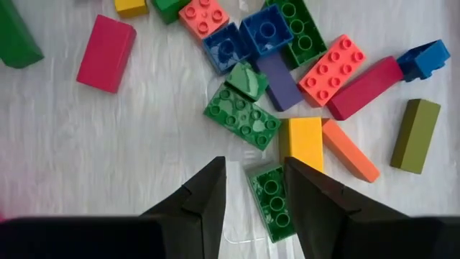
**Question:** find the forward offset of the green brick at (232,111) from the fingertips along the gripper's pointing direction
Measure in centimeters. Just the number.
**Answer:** 9.9

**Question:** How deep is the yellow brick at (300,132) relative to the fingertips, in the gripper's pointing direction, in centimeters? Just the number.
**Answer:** 9.0

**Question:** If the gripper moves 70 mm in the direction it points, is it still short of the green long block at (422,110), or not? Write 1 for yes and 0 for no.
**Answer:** 1

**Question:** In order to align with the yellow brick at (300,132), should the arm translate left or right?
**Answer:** right

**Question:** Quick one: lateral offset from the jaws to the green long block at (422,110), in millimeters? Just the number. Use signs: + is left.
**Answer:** -179

